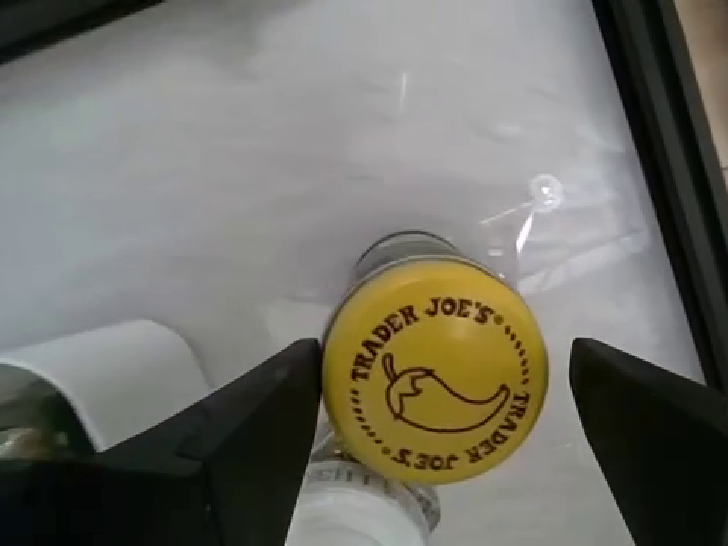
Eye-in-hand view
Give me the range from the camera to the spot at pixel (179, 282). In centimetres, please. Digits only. 21
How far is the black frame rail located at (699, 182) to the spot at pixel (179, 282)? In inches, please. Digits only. 9
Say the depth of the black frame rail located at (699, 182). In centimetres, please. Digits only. 19
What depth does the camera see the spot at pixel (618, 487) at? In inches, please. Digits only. 3
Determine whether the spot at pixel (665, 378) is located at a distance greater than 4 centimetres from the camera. Yes
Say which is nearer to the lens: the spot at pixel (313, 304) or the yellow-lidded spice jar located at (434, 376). yellow-lidded spice jar located at (434, 376)
